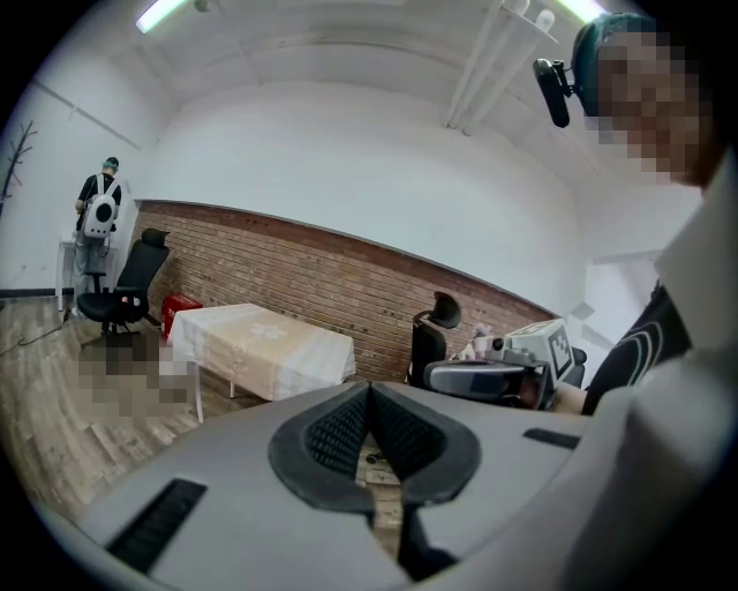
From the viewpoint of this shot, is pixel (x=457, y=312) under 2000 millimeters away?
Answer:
Yes
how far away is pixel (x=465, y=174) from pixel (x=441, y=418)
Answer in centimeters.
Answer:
About 176.9 centimeters, straight-line.
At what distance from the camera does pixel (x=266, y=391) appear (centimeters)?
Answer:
54.9 centimeters from the camera.
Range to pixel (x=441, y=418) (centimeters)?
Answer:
Approximately 6.3 centimeters.
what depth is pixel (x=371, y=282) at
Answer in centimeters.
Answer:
133.1 centimeters from the camera.
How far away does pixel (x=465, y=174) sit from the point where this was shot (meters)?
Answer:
It's 1.207 meters away.
